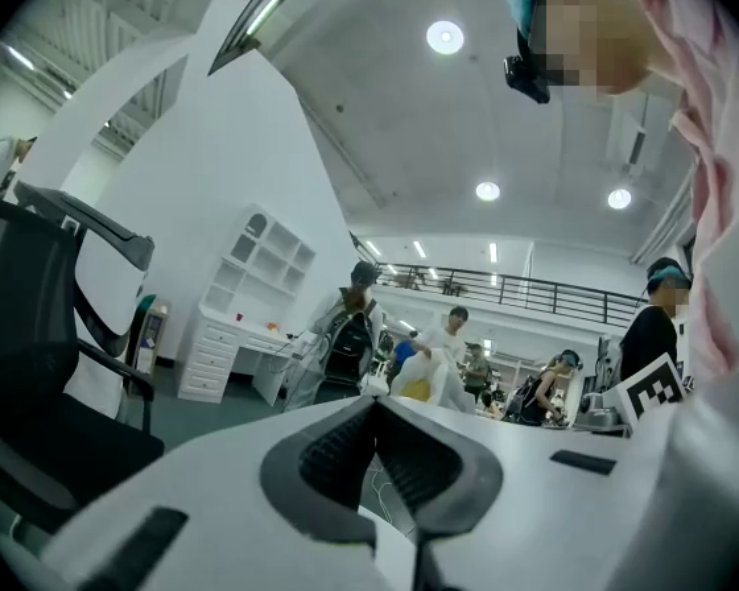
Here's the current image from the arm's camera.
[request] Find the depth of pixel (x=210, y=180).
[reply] I'd say 146.8cm.
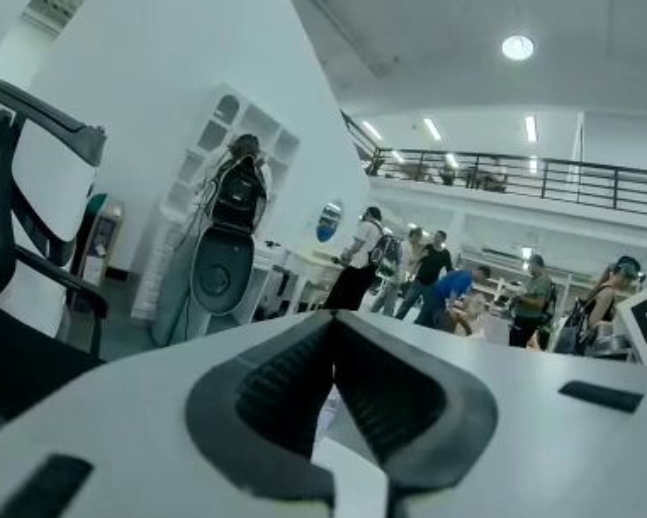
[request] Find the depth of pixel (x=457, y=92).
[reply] I'd say 492.2cm.
